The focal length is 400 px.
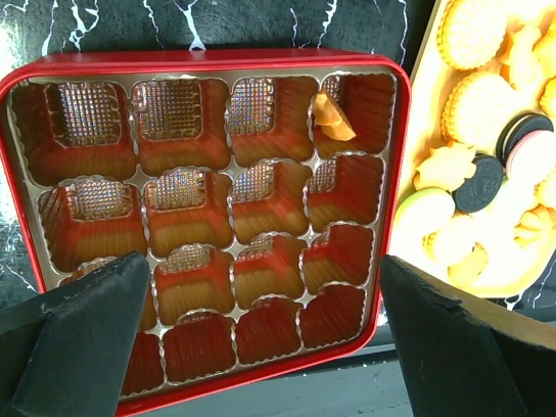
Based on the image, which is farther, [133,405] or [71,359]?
[133,405]

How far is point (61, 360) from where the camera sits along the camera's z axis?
0.085m

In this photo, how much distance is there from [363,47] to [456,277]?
217mm

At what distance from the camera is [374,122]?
0.216 metres

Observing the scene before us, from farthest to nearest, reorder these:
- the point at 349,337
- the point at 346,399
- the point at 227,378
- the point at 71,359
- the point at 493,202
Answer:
the point at 346,399 → the point at 493,202 → the point at 349,337 → the point at 227,378 → the point at 71,359

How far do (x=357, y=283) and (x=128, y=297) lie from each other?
0.524ft

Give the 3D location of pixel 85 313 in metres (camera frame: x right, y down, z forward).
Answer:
(-0.047, 0.025, 0.095)

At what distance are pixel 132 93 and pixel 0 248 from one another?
0.126 metres

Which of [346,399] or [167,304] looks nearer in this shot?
[167,304]

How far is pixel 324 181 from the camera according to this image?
10.36 inches

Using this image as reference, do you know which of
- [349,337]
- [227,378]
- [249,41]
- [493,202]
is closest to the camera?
[249,41]

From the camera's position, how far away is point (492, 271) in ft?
1.215

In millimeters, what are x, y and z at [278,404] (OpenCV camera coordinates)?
(0, 169, 343)

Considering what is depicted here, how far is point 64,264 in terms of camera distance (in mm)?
184

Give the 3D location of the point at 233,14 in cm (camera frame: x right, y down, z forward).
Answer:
(-2.3, -10.1, 20.7)

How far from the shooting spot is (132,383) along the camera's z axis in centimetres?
22.6

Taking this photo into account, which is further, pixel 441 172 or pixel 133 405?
pixel 441 172

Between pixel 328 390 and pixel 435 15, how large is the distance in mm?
309

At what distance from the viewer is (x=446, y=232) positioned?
0.312 meters

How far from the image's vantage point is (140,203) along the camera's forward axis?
0.613 ft

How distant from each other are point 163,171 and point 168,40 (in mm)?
71

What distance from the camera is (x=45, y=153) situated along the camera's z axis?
182 millimetres

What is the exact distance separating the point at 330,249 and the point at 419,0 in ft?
0.548
